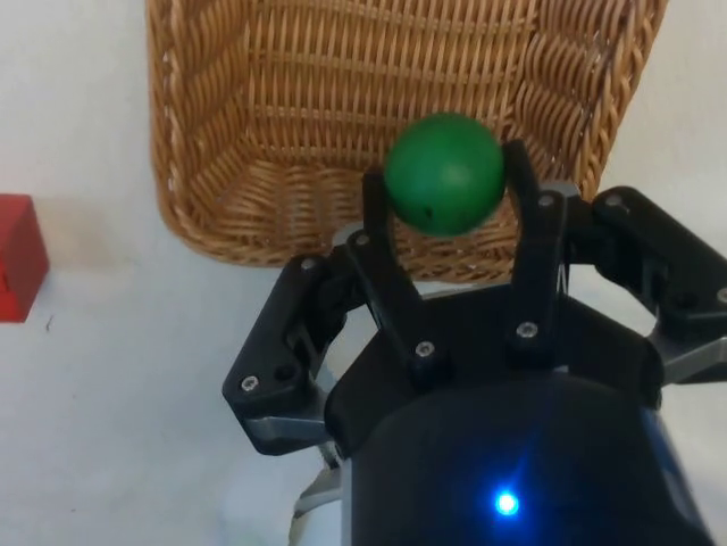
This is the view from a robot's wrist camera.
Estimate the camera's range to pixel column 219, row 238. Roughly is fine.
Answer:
0.32 meters
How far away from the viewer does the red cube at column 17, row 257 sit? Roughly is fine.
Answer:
0.36 meters
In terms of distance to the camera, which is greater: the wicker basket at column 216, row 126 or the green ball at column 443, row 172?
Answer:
the wicker basket
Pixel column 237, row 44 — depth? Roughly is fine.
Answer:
0.30 meters
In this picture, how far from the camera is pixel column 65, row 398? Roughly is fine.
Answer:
0.48 meters
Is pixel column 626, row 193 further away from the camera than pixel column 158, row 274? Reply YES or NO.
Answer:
NO
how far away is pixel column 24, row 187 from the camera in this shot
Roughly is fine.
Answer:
0.37 meters
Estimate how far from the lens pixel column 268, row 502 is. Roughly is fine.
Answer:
0.57 meters
